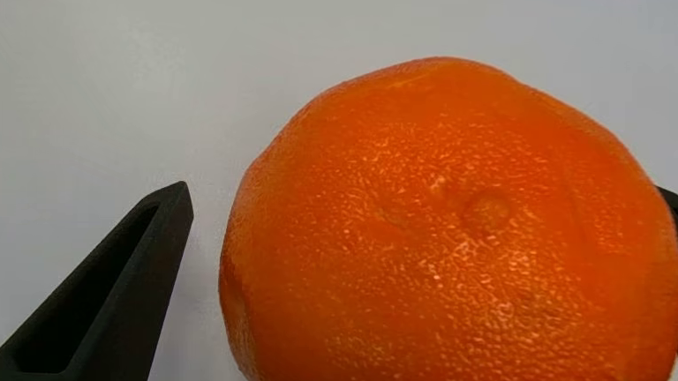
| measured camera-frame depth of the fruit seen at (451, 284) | 6.3 cm |
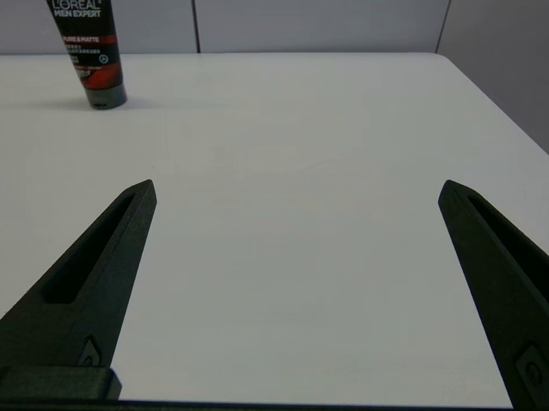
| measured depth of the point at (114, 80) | 43.2 cm |
